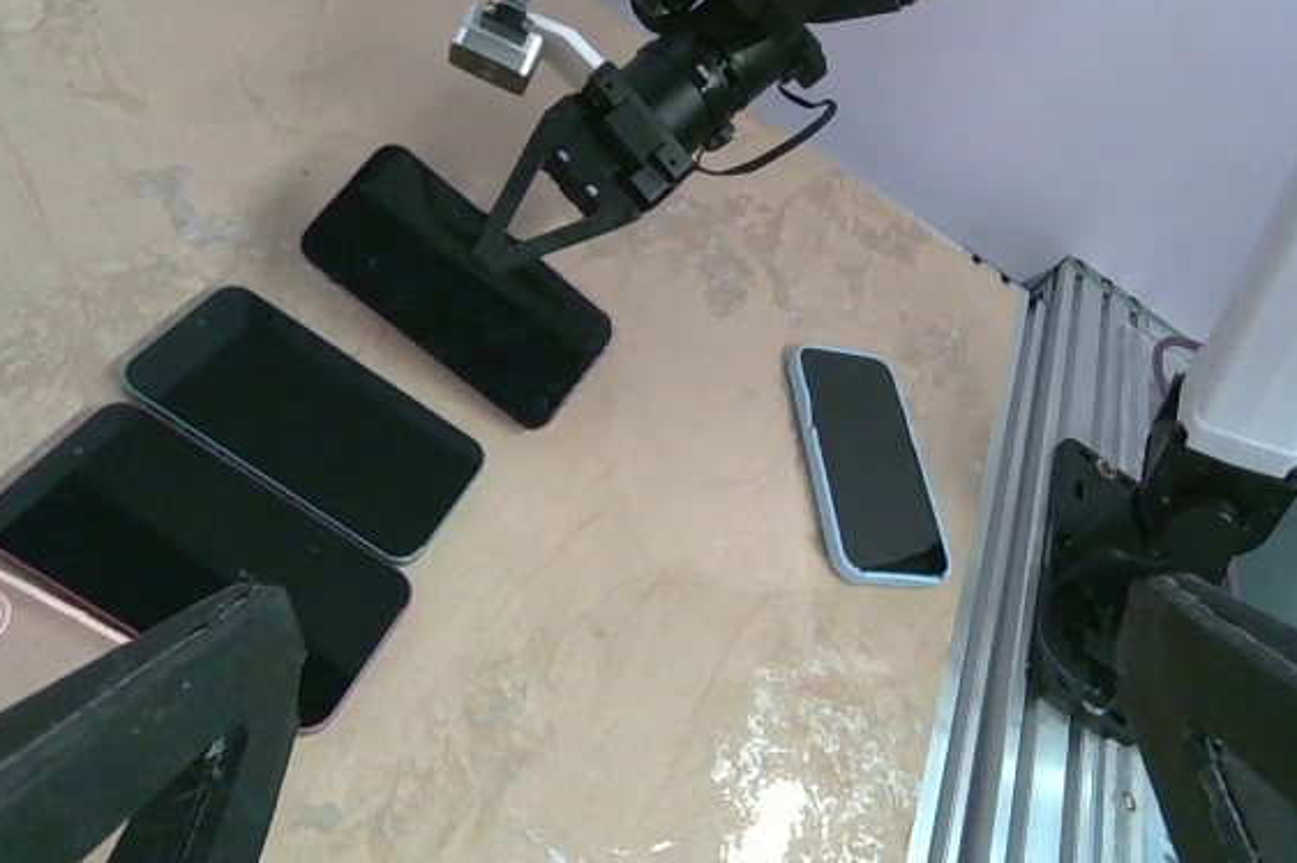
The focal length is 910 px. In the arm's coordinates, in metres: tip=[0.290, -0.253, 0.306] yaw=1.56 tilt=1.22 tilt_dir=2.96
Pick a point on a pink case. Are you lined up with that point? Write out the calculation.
Pink case: pixel (42, 638)
Going straight down, the gripper lands: below the picture
Gap right in the picture ≈ -0.124 m
Gap up in the picture ≈ 0.086 m
Picture right, in the arm's axes = (cos(yaw), sin(yaw)) = (cos(1.56), sin(1.56)) = (0.011, 1.000)
Picture up, in the arm's axes = (-sin(yaw), cos(yaw)) = (-1.000, 0.011)
Move = gap right · picture right + gap up · picture up = -0.124 · (0.011, 1.000) + 0.086 · (-1.000, 0.011) = (-0.087, -0.123) m
New position = tip + move = (0.290, -0.253) + (-0.087, -0.123) = (0.203, -0.376) m
Distance to move = √((-0.087)² + (-0.123)²) = 0.151 m
Lined up (within 0.02 m)? 0.151 ≥ 0.02, so no
